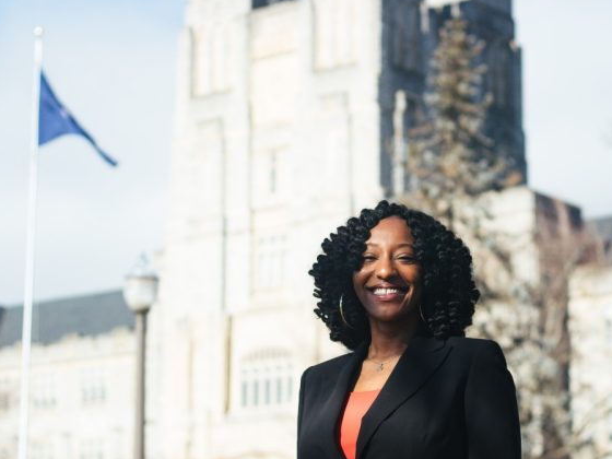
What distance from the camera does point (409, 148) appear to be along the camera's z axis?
43.4m

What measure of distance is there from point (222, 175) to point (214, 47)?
5.10 m

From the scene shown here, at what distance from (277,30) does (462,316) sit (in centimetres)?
5984

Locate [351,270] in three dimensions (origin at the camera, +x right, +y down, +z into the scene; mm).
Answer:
(133, 120, 5239)

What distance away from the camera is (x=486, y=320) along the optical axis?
141ft

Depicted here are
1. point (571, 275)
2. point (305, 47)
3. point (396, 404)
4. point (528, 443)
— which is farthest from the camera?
point (305, 47)

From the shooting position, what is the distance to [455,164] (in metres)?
41.4

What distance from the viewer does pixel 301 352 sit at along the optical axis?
58.4 metres

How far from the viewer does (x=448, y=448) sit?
4845mm

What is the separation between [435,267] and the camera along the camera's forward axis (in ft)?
16.9

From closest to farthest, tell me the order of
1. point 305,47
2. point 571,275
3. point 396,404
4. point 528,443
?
point 396,404, point 528,443, point 571,275, point 305,47

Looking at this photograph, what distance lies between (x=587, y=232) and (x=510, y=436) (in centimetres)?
5391

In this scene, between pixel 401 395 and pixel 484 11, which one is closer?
pixel 401 395

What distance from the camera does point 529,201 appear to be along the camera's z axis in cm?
5600

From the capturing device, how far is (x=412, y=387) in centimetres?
493

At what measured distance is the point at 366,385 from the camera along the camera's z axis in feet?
16.8

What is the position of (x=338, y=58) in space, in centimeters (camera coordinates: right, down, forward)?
(112, -596, 6216)

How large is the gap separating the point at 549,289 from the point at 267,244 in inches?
675

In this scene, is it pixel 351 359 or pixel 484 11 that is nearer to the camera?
pixel 351 359

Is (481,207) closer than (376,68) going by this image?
Yes

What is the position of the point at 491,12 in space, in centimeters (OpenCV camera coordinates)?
(717, -840, 6902)

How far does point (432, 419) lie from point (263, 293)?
57.7 m

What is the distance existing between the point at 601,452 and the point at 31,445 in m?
38.5
